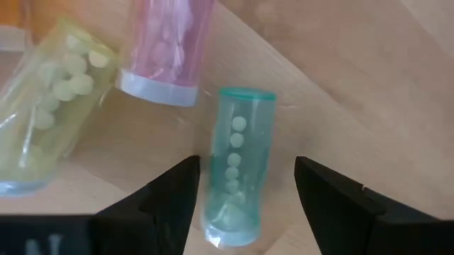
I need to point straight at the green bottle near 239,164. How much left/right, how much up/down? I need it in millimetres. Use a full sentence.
In the plane perpendicular to the gripper's axis, the tool must move to align with the green bottle near 239,164 by 5 mm left and 3 mm up.
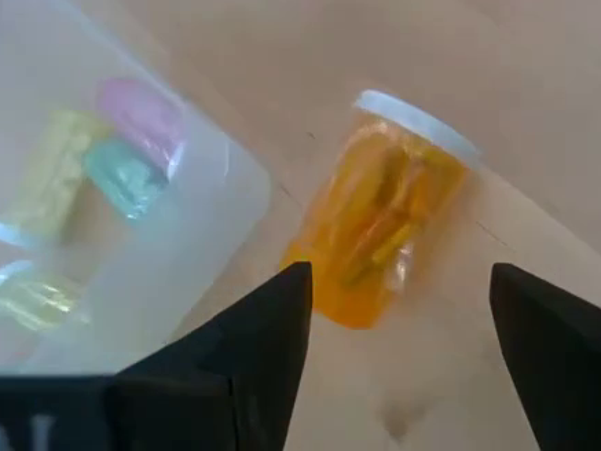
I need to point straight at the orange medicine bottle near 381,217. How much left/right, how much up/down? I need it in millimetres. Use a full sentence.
In the plane perpendicular to the gripper's axis, the tool must move to align with the orange medicine bottle near 381,217 by 7 mm left and 5 mm up.
